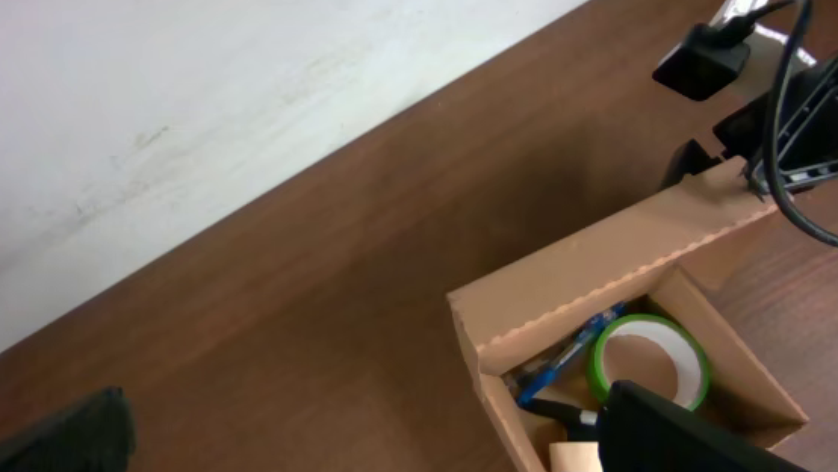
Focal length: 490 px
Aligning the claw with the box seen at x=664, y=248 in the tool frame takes 19.7 cm right and 7.9 cm down.
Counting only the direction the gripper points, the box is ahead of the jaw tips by 21.9 cm.
